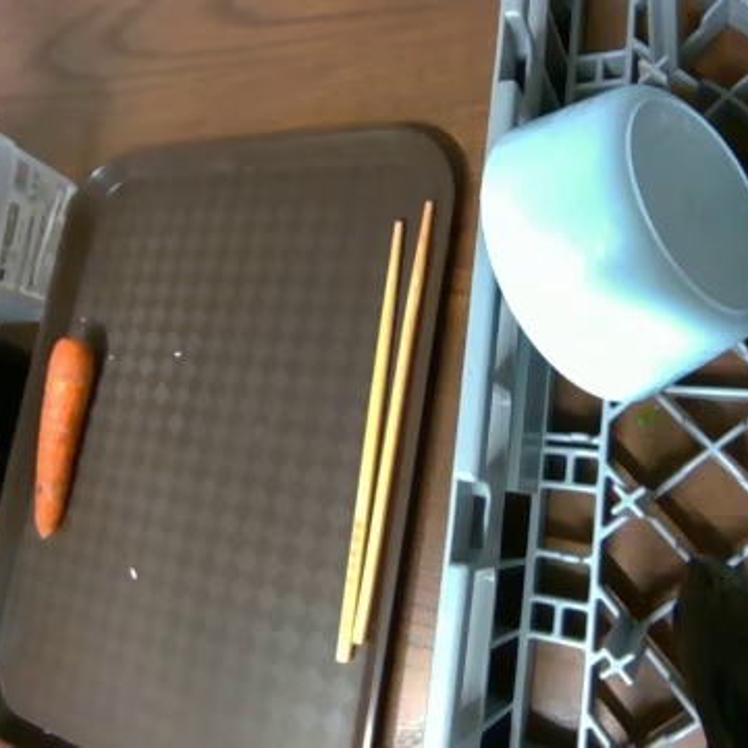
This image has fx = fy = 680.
Verify: TCP axis passes within 5 centimetres of the white bowl at x=622, y=217. Answer yes or no.
No

Lateral offset direction of the brown serving tray at x=161, y=616 relative to the TCP: left or right?
left

Quick check: fingertips to the thin wooden chopstick at x=395, y=242, along the approach axis, how far (centimeters)? Round it. Digits only.
31

Sideways adjustment for the thin wooden chopstick at x=395, y=242 (centimeters)? Round it. Digits only. Count right as positive.
3

Moving forward 20 centimetres along where it's aimed, does the hand stay short of the white bowl at x=622, y=217? Answer yes or no.
No

